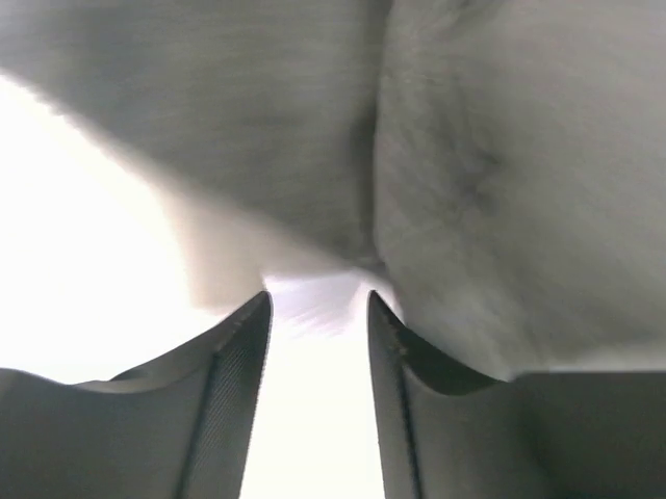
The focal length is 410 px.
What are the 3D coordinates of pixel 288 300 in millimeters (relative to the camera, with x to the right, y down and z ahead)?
(-17, 18, 156)

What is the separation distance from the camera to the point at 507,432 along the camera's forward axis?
0.120 feet

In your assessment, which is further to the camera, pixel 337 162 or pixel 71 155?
pixel 337 162

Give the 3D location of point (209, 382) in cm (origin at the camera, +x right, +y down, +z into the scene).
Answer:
(-2.3, 2.4, 7.7)

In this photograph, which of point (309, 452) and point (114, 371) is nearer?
point (114, 371)

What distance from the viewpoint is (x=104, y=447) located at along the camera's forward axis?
0.048m

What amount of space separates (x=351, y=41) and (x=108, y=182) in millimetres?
82

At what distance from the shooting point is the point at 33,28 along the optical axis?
0.094m

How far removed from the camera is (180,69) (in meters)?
0.109

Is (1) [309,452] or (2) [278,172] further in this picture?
(1) [309,452]

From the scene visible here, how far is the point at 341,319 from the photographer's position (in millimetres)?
170

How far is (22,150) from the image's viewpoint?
0.104 m

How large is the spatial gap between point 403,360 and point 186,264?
0.270 ft

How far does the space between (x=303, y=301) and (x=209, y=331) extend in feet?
0.191

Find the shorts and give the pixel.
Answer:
(468, 187)

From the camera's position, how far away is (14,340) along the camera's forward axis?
124 millimetres

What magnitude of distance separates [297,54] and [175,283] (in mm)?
82

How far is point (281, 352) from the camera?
16.7 cm
